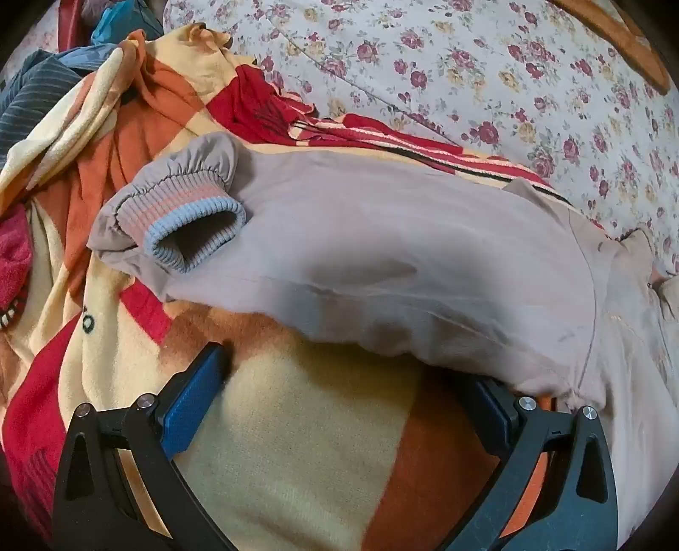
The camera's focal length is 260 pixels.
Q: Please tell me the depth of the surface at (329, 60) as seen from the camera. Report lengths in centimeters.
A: Somewhere near 23.4 centimeters.
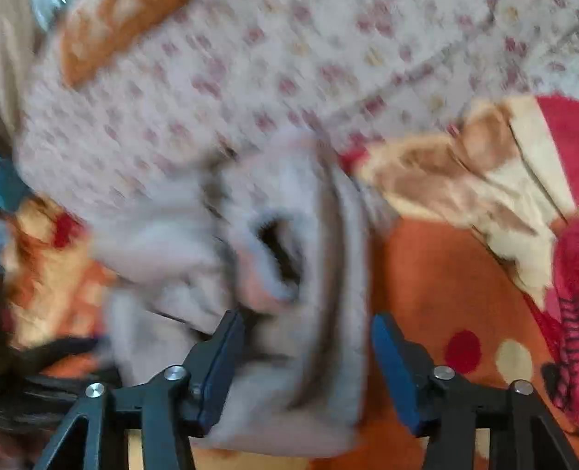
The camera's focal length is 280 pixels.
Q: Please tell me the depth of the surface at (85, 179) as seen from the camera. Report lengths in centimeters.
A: Somewhere near 55.3 centimeters.
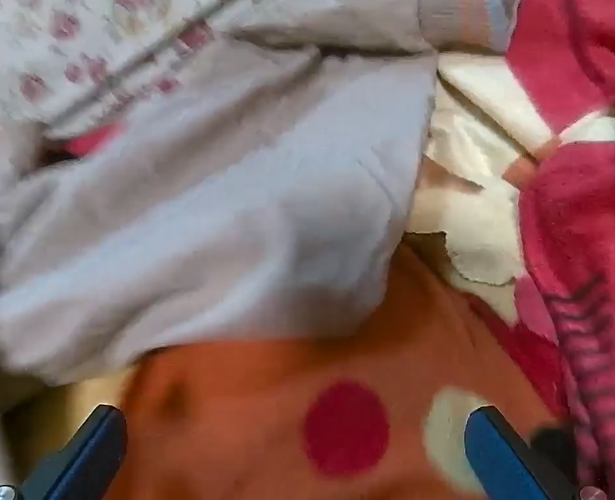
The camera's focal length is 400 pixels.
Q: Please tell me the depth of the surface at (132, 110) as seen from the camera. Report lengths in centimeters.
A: Somewhere near 26.2 centimeters.
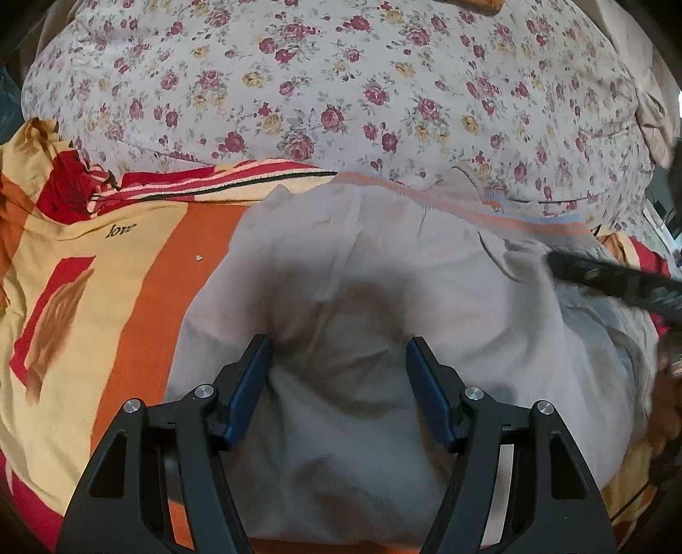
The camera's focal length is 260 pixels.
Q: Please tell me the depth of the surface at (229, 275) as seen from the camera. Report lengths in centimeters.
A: Somewhere near 13.1 centimeters.
